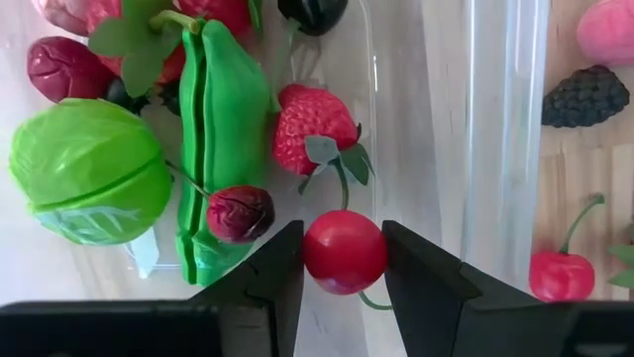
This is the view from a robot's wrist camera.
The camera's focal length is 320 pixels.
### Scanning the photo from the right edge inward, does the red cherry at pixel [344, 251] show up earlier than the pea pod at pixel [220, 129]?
yes

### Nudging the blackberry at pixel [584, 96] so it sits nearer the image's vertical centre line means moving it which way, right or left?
left

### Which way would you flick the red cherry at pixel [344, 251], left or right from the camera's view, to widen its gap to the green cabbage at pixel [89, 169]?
right

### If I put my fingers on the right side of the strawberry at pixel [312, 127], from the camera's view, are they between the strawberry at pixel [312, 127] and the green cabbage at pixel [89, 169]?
no

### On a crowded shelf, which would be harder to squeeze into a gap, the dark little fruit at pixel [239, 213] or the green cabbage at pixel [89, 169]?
the green cabbage

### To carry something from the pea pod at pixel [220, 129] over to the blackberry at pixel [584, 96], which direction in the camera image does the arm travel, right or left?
right

